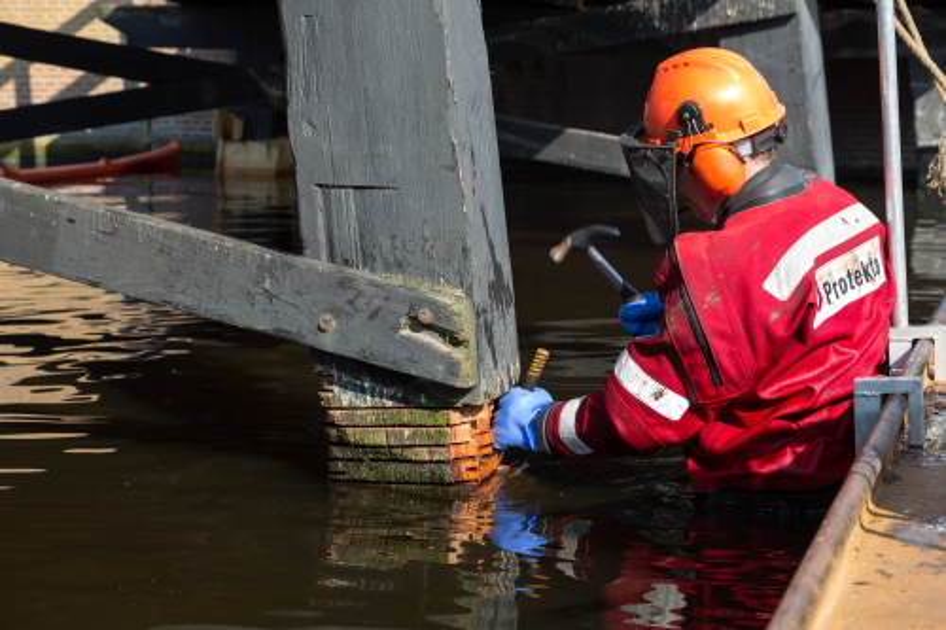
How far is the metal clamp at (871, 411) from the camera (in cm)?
254.5
